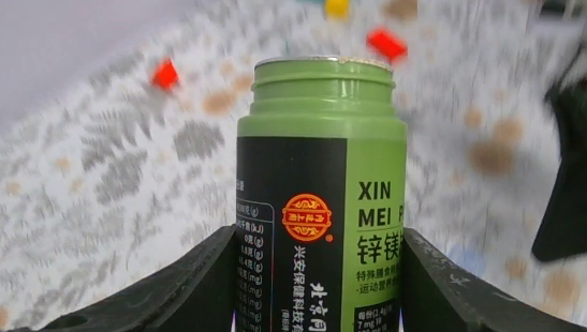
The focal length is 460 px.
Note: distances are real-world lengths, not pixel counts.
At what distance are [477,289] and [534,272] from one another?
33.6cm

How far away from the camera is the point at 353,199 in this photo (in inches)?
4.43

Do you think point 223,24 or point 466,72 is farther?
point 223,24

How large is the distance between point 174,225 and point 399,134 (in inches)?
15.13

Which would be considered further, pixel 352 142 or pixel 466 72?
pixel 466 72

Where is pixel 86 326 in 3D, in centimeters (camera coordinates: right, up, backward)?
(-3.1, -2.4, -7.0)

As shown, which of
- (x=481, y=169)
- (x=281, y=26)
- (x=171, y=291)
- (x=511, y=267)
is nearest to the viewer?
(x=171, y=291)

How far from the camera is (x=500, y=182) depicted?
0.431m

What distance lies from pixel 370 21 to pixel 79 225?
0.424 metres

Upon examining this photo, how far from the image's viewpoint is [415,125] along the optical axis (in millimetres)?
490

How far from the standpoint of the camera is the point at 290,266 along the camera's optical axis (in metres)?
0.114

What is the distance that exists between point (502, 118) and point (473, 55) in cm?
10.2

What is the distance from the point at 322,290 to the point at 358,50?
0.499 metres

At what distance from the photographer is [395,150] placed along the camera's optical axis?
119 mm

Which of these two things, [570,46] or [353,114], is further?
[570,46]

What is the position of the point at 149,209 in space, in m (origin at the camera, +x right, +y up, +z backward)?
(-0.148, -0.045, -0.487)

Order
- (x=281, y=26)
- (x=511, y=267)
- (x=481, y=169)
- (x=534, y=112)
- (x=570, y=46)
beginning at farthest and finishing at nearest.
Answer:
1. (x=281, y=26)
2. (x=570, y=46)
3. (x=534, y=112)
4. (x=481, y=169)
5. (x=511, y=267)

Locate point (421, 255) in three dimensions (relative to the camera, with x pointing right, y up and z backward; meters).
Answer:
(0.032, -0.023, -0.114)

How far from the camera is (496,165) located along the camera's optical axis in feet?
1.455

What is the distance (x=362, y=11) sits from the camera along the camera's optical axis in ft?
2.036

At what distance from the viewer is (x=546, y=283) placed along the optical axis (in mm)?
368

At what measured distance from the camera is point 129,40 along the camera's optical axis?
0.668 meters

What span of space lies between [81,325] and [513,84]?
523 mm
